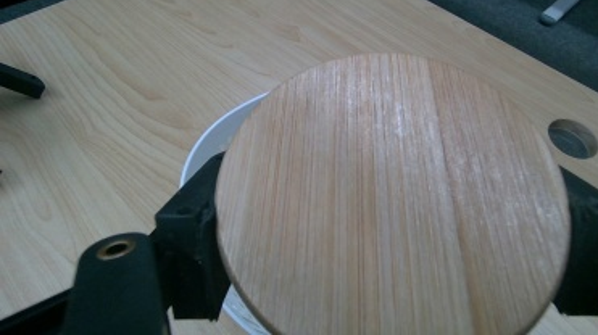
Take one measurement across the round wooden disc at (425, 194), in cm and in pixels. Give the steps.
Actual size: about 6.8 cm
Opposite edges: (216, 194), (564, 194)
Apparent size = 564 - 216 = 348 px
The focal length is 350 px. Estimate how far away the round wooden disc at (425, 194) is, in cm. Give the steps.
Distance from the camera = focal length * actual size / apparent size = 350 * 6.8 / 348 = 6.8 cm
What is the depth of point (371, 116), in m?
0.078
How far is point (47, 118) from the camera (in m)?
0.330
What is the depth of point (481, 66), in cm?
39.8
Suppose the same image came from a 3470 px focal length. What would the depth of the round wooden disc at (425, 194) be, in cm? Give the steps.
Distance from the camera = focal length * actual size / apparent size = 3470 * 6.8 / 348 = 67.8 cm
